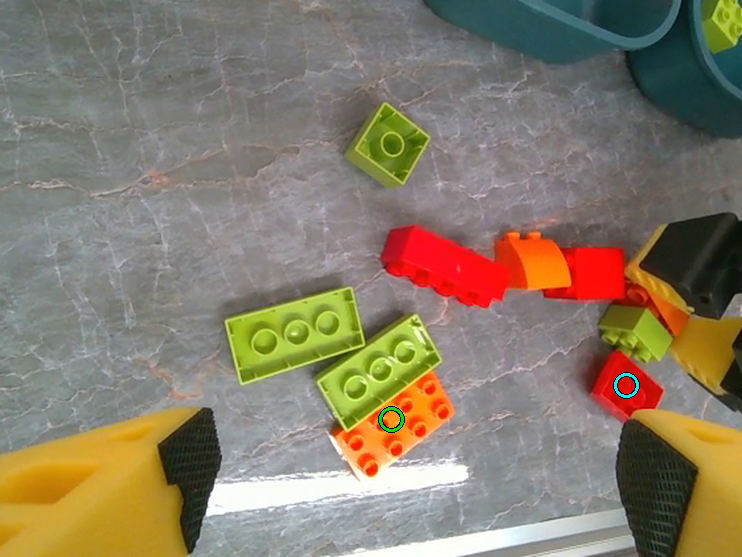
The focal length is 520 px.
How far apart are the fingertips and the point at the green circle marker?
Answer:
About 191 mm.
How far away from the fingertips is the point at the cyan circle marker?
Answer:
About 280 mm.
